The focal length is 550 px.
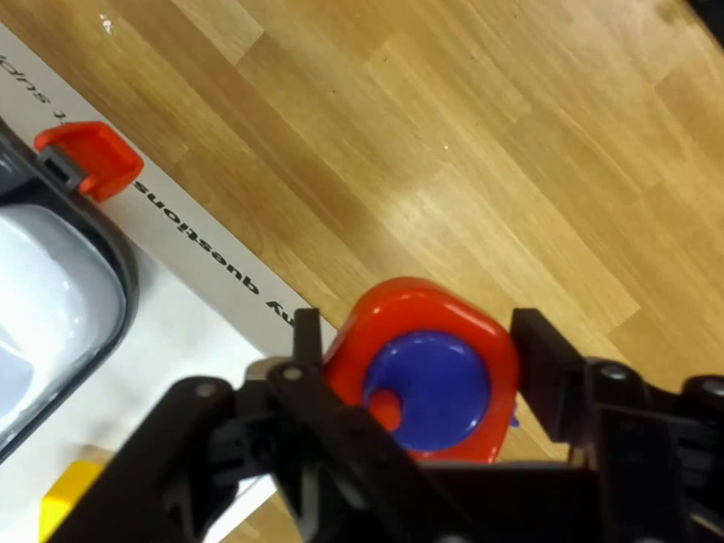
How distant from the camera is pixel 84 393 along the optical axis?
0.827ft

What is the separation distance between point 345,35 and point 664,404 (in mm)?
263

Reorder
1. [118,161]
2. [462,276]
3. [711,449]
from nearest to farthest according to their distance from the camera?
1. [711,449]
2. [118,161]
3. [462,276]

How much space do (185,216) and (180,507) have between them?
9.25 inches

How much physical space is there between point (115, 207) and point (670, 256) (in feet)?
1.06

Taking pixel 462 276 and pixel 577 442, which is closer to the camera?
pixel 577 442

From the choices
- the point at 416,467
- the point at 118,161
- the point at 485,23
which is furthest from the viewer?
the point at 485,23

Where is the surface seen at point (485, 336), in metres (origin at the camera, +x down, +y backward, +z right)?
(0.018, -0.152, 0.033)

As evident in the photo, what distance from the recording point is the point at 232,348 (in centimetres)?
24.5

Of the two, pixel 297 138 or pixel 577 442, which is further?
pixel 297 138

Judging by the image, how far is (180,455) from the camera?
94 millimetres

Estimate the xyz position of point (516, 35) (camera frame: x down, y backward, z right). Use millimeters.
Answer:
(-133, -319, 86)

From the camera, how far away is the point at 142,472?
8.9 cm

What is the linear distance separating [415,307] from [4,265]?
0.461ft

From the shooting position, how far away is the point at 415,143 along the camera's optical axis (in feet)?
1.10

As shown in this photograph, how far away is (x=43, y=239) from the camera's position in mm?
186

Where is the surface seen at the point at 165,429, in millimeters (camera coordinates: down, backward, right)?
(29, -100, -36)

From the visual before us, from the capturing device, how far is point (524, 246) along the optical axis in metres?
0.35

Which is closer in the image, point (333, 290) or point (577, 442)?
point (577, 442)

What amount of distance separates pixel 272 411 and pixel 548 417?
0.07 m

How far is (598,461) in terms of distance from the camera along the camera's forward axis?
9.2 centimetres

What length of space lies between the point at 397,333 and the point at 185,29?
0.25m

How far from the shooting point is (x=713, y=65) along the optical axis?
327mm
